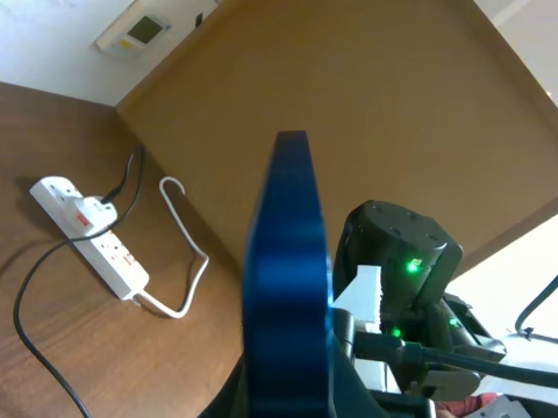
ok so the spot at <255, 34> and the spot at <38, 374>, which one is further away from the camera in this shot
the spot at <255, 34>
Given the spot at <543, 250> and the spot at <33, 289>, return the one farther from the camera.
the spot at <543, 250>
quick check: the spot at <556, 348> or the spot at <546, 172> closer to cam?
the spot at <556, 348>
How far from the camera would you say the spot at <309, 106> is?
~871 mm
